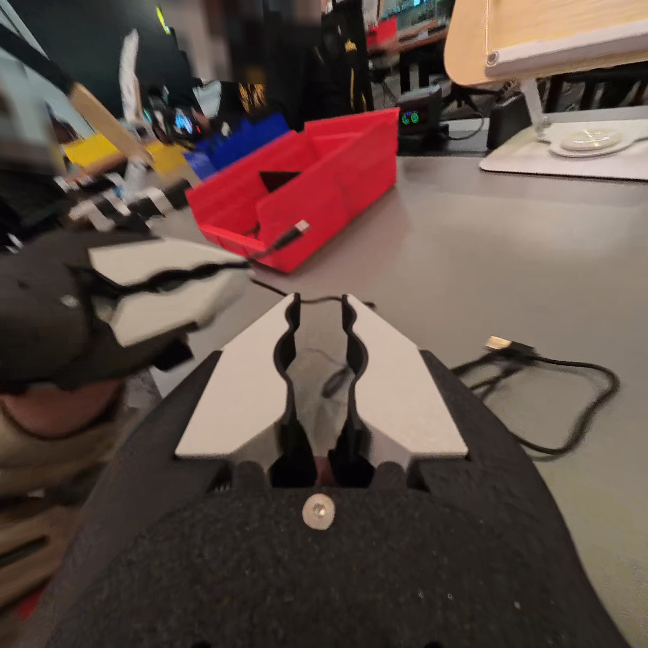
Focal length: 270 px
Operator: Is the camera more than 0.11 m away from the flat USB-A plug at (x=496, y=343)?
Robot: Yes
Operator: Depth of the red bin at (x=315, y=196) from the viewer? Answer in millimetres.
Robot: About 350 mm from the camera.
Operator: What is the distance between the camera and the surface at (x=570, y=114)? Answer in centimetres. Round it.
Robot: I'd estimate 46 cm.
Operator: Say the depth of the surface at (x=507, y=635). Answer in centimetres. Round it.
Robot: Its depth is about 4 cm.
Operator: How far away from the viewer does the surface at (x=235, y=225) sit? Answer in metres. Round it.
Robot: I'd say 0.49 m.
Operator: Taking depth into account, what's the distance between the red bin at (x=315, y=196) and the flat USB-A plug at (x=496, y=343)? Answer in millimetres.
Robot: I'd say 268 mm.
